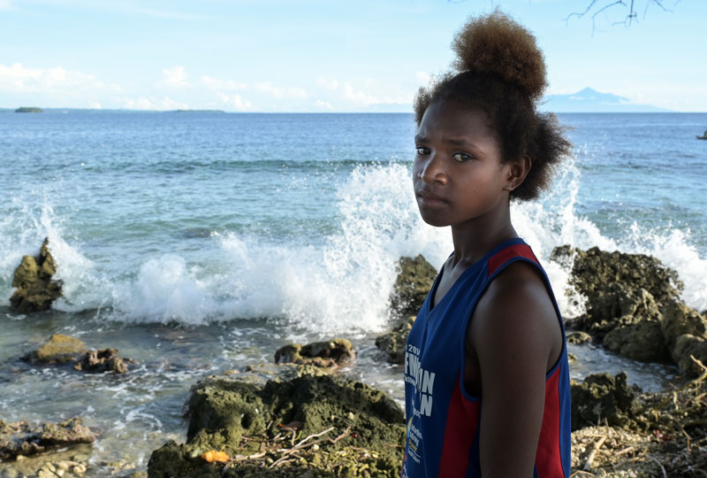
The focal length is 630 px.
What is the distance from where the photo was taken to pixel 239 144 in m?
49.9

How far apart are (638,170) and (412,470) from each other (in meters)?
32.0

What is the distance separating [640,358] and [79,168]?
28489 mm

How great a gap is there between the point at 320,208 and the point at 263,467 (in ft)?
54.4

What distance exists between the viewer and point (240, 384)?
4215 mm

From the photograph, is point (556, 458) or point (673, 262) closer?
point (556, 458)

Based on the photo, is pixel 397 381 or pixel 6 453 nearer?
pixel 6 453

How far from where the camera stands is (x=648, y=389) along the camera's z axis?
6.50 meters

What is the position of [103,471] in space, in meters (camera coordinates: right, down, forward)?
(-1.90, 1.77, 4.84)

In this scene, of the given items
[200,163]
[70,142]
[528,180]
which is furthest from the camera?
[70,142]

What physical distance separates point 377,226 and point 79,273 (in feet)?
18.4

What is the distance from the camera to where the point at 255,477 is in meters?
2.87

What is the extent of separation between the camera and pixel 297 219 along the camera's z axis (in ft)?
58.8

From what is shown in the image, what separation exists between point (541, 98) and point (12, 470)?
4.96 m

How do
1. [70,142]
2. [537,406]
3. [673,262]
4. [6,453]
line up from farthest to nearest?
[70,142] → [673,262] → [6,453] → [537,406]

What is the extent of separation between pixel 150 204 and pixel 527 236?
507 inches

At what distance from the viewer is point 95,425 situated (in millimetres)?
5758

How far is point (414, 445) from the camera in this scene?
1680 millimetres

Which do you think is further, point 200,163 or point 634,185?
point 200,163

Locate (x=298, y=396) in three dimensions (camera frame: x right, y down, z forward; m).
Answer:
(-0.33, 0.95, 3.84)

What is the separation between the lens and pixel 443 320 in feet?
4.95

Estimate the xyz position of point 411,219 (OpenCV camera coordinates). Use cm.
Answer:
(113, -39, 1236)

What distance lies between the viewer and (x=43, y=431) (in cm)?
530
